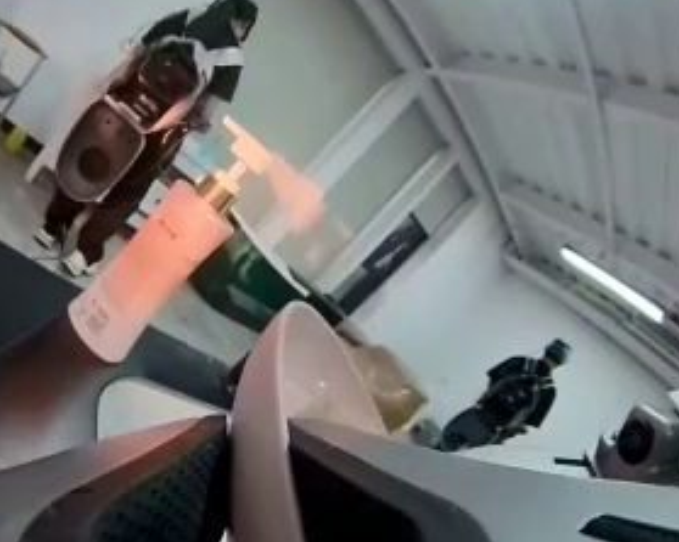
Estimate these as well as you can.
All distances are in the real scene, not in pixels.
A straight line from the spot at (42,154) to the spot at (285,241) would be 7.3 feet long.
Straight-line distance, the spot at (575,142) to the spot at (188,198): 11.2 feet.
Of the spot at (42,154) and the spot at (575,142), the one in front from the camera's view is the spot at (42,154).
